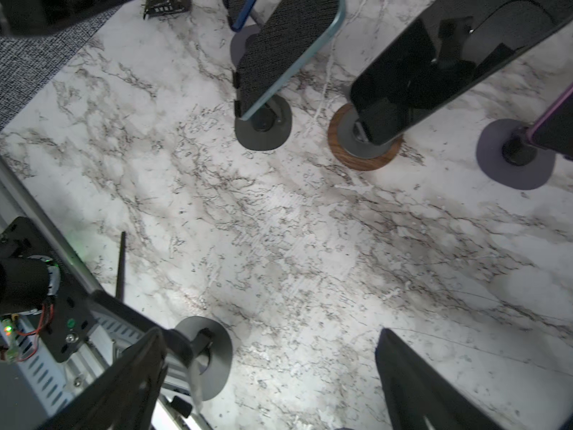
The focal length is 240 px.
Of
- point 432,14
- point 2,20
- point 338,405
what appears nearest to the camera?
point 2,20

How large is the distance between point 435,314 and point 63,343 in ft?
1.486

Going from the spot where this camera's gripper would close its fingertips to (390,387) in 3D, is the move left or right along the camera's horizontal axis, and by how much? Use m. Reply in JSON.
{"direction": "right", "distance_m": 0.042}

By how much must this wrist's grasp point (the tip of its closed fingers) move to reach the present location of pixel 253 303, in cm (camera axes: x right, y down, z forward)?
(-3.7, 5.3, 20.0)

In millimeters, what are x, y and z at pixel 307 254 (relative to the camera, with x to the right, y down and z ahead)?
(24, 45, 304)

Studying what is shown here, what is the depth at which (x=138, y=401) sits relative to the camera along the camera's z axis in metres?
0.080

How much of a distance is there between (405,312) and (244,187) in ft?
0.791

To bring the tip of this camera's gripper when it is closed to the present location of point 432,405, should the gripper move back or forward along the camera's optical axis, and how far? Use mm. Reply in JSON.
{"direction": "back", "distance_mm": 28}

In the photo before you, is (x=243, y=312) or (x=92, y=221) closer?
(x=243, y=312)

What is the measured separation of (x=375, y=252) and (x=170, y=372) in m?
0.240

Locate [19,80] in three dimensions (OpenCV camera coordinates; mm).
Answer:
(-447, -210, 370)

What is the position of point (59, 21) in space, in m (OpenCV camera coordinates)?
(-0.099, -0.079, 0.097)

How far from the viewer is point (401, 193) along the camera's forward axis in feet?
1.019

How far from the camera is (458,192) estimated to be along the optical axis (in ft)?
1.004

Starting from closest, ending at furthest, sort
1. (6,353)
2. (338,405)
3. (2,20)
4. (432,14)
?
1. (2,20)
2. (432,14)
3. (338,405)
4. (6,353)

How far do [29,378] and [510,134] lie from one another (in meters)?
0.675

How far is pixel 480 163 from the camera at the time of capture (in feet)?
1.019

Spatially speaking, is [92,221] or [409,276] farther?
[92,221]

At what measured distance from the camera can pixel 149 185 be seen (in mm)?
340

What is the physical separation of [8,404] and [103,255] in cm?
20.1

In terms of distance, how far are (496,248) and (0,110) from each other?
75.4 centimetres

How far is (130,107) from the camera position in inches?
14.52

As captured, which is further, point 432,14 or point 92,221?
point 92,221

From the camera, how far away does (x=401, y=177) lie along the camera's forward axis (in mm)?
314

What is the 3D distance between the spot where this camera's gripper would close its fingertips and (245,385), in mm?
232

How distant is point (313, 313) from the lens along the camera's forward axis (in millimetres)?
290

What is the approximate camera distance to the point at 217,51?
1.235 ft
